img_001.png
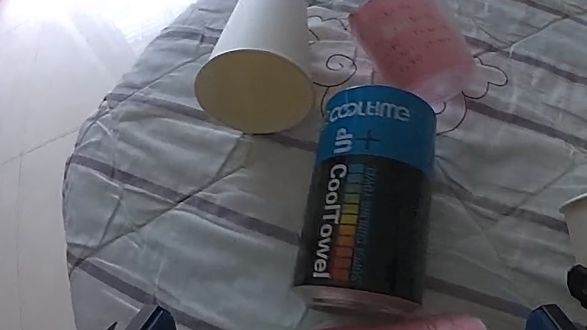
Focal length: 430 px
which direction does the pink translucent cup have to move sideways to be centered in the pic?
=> left
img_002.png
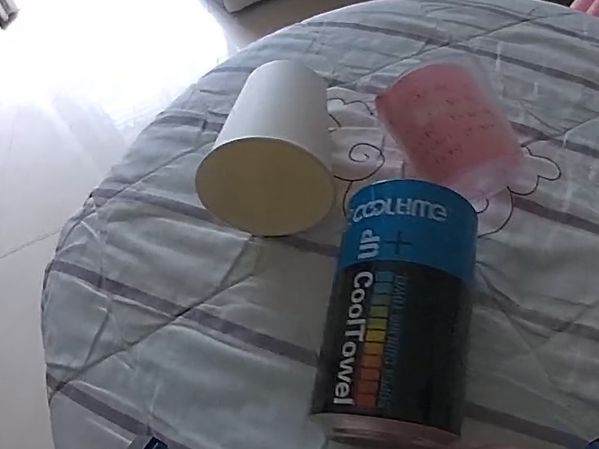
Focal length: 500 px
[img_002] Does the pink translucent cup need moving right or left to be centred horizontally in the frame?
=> left
